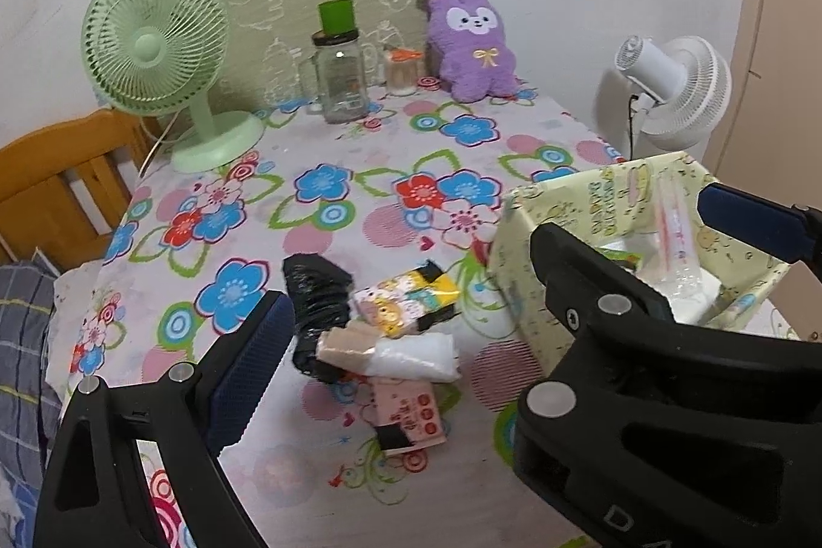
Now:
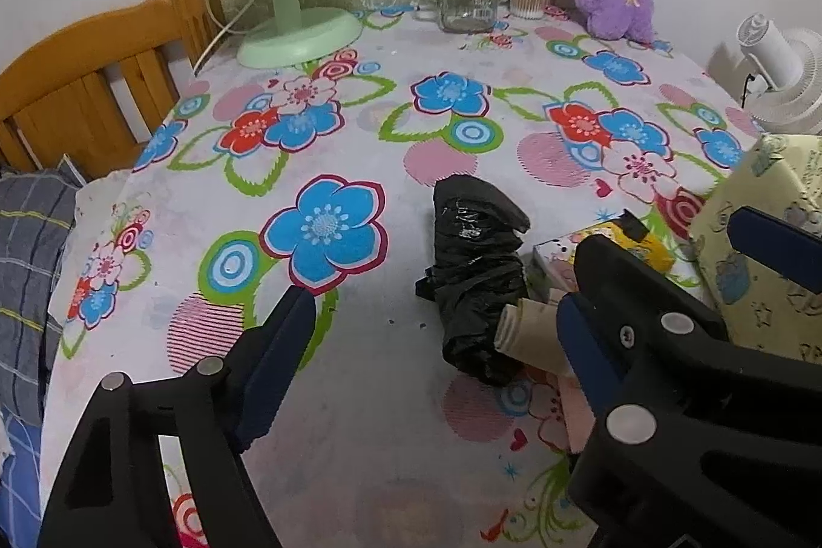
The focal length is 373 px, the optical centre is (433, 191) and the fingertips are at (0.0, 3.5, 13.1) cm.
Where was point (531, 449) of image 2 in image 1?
[356, 425]
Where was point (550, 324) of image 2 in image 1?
[344, 341]
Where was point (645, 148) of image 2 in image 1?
[475, 201]
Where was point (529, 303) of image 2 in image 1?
[335, 330]
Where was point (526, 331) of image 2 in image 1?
[331, 347]
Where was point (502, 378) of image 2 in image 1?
[328, 378]
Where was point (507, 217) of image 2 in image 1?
[330, 277]
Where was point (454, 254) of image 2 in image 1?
[298, 303]
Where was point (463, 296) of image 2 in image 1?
[302, 329]
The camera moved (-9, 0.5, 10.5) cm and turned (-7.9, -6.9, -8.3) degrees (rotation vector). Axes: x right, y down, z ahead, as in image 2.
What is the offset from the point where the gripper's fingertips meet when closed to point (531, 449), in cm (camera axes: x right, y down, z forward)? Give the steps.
Match in image 1: (356, 425)
Lens distortion: too large to triangulate
Depth ≈ 13.6 cm
Right of the camera ≈ 4.5 cm
Down from the camera ≈ 11.8 cm
Offset = (right, down, depth) − fingertips = (4.5, 11.8, 13.6) − (0.0, 3.5, 13.1) = (4.5, 8.3, 0.5) cm
Would the fingertips close on that exact spot? no
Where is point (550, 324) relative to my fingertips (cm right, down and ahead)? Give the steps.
Match in image 1: (344, 341)
Lens distortion: too large to triangulate
Depth ≈ 14.2 cm
Right of the camera ≈ 4.8 cm
Down from the camera ≈ 5.5 cm
Offset = (right, down, depth) − fingertips = (4.8, 5.5, 14.2) − (0.0, 3.5, 13.1) = (4.8, 2.0, 1.1) cm
Would the fingertips close on that exact spot? no
